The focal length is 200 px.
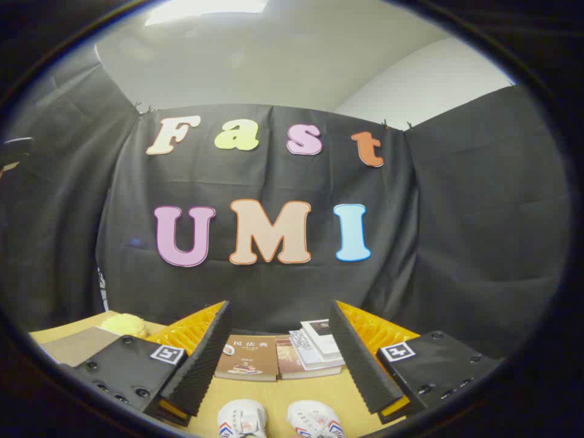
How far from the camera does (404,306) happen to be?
35.67 inches

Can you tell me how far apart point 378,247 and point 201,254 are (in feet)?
2.83

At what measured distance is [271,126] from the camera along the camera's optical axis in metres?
1.08

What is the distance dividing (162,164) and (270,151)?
0.64 metres

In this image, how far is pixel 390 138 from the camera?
1.20 meters

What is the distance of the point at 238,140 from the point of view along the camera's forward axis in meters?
1.04

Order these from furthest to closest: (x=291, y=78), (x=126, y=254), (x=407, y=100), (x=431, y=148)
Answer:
1. (x=291, y=78)
2. (x=407, y=100)
3. (x=431, y=148)
4. (x=126, y=254)

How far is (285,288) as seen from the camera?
849mm

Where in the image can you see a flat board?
(76, 345)

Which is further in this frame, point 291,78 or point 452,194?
point 291,78

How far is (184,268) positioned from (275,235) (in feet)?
1.54

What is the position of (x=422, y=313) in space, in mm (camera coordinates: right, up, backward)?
(709, -569, -783)

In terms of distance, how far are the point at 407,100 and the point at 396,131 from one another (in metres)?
0.40

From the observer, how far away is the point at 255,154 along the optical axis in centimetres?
102.0

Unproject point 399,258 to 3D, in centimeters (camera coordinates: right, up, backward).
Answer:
(57.8, -23.5, -94.4)

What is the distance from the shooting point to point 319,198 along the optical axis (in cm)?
99.5

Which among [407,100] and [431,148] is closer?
[431,148]

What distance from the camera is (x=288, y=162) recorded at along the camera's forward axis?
1028 mm
